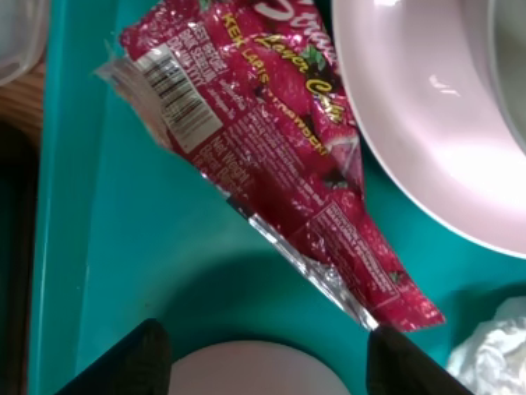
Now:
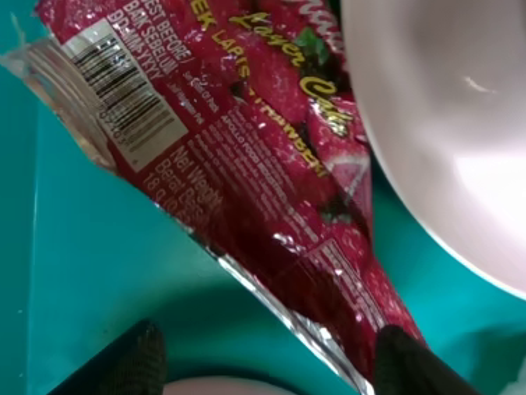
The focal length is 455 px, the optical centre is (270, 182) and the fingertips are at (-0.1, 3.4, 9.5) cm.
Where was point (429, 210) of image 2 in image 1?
[409, 177]
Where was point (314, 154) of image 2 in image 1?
[317, 138]
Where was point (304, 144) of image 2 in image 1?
[310, 131]
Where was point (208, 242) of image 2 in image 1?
[241, 205]
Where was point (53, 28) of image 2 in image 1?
[129, 50]
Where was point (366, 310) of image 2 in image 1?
[362, 255]
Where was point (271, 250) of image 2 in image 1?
[287, 214]
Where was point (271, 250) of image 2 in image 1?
[288, 214]
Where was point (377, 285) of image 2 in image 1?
[369, 233]
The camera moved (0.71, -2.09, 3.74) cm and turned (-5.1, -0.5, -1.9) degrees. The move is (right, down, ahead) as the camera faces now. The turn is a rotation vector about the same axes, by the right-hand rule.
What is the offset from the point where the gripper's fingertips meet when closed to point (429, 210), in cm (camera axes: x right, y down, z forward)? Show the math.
Match in image 1: (409, 177)
Lens distortion: small
Corrected for the turn = (409, 177) rotated by (5.1, 0.5, 1.9) degrees = (415, 141)
Parallax in y = 141 − 210 = -69 px
Pixels from centre = 141 − 182 = -41 px
Depth = (focal length × move down − pixels from centre × move ahead) / parallax = (455 × (-2.09) − (-41) × 3.74) / (-69) = (-950.95 − (-153.34)) / (-69) = -797.61 / (-69) = 11.6 cm
Right of the camera = (x − centre x) × depth / focal length = (429 − 270) × 11.6 / 455 = 4.1 cm
Down from the camera = (y − centre y) × depth / focal length = (210 − 182) × 11.6 / 455 = 0.7 cm
From the fingertips = (right, down, depth) − fingertips = (4.1, 0.7, 11.6) − (-0.1, 3.4, 9.5) = (4.2, -2.7, 2.1) cm
Between the fingers? no
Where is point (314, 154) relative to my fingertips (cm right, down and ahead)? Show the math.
Match in image 1: (317, 138)
Lens distortion: small
Corrected for the turn = (317, 138) rotated by (5.1, 0.5, 1.9) degrees = (324, 98)
Parallax in y = 98 − 154 = -56 px
Pixels from centre = 98 − 182 = -84 px
Depth = (focal length × move down − pixels from centre × move ahead) / parallax = (455 × (-2.09) − (-84) × 3.74) / (-56) = (-950.95 − (-314.16)) / (-56) = -636.79 / (-56) = 11.4 cm
Right of the camera = (x − centre x) × depth / focal length = (314 − 270) × 11.4 / 455 = 1.1 cm
Down from the camera = (y − centre y) × depth / focal length = (154 − 182) × 11.4 / 455 = -0.7 cm
From the fingertips = (right, down, depth) − fingertips = (1.1, -0.7, 11.4) − (-0.1, 3.4, 9.5) = (1.2, -4.1, 1.9) cm
Between the fingers? no
